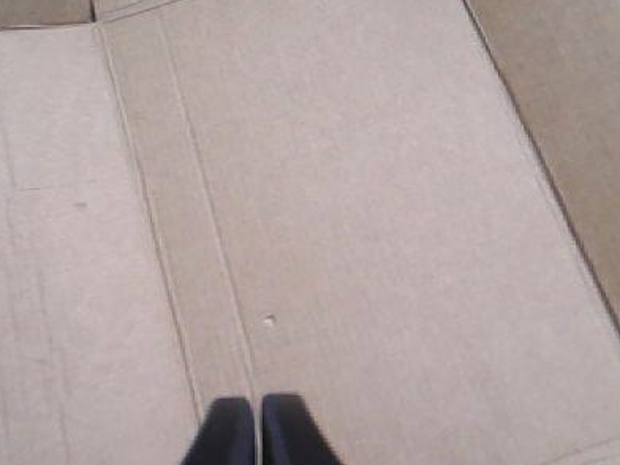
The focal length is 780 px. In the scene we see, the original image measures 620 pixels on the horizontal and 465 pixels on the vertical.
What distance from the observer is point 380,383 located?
0.333m

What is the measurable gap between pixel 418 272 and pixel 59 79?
0.678 ft

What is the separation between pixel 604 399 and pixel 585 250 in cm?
6.3

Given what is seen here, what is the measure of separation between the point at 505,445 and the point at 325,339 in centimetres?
8.4

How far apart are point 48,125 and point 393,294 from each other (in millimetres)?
191

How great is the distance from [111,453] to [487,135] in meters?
0.222

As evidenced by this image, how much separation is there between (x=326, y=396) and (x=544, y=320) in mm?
98

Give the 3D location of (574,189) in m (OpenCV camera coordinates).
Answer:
(0.116, -0.019, 0.358)

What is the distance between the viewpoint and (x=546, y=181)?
36.3 centimetres

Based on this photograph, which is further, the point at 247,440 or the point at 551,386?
the point at 551,386

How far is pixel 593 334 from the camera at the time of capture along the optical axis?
0.338 metres

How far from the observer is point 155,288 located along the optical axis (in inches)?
13.87

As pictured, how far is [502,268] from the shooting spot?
0.349 m

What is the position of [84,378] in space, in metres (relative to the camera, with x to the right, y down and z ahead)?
(-0.099, 0.065, 0.338)

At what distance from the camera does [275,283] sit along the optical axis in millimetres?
351

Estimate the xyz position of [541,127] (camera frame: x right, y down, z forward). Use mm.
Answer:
(105, -48, 369)

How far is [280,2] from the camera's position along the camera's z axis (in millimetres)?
406

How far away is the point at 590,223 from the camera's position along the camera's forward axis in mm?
352

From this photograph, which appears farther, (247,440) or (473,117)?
(473,117)

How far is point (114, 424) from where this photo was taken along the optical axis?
13.00 inches

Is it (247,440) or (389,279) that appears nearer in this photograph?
(247,440)
